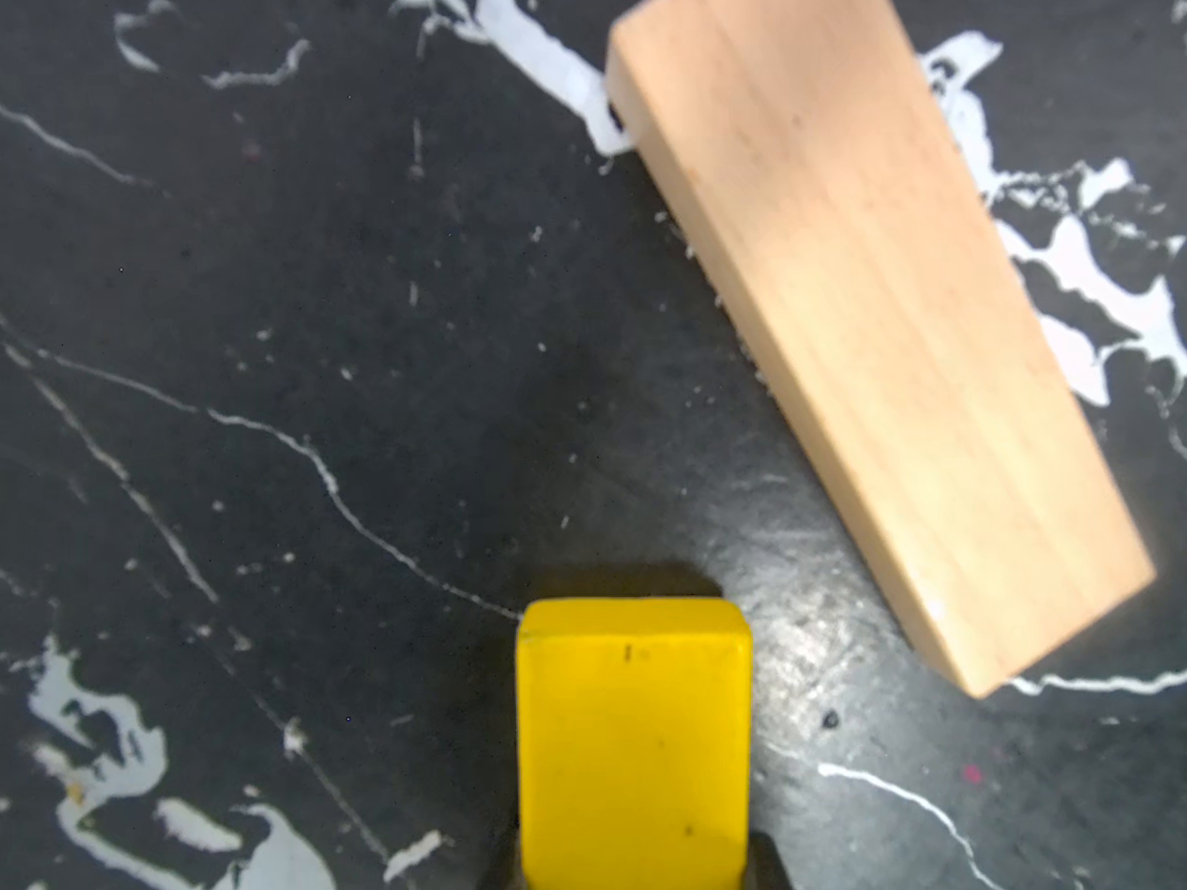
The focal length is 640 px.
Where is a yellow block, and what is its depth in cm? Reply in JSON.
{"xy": [632, 673], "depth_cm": 7.8}
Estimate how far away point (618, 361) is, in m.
0.088
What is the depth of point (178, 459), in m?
0.086
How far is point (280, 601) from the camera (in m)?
0.090
